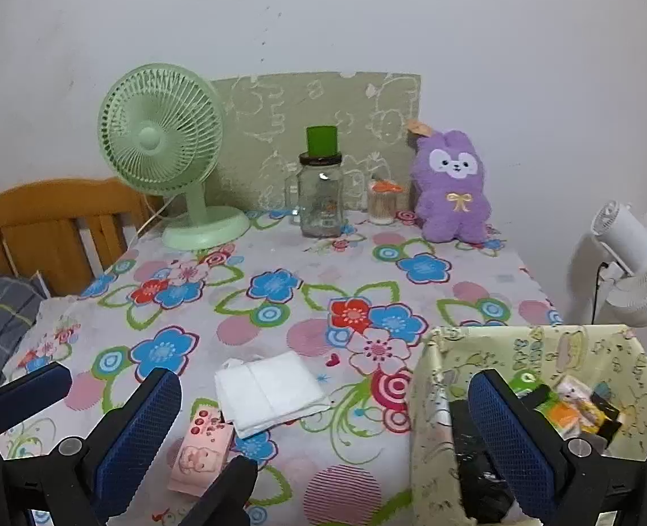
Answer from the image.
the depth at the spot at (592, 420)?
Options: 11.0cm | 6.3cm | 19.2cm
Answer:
19.2cm
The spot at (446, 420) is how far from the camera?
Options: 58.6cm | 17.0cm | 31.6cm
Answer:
17.0cm
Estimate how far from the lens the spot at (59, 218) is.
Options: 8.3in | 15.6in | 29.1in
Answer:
29.1in
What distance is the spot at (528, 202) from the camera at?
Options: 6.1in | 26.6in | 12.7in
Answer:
26.6in
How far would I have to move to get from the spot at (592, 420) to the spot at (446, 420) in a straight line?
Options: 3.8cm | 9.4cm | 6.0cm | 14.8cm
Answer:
14.8cm
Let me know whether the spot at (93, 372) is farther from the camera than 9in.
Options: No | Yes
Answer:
Yes
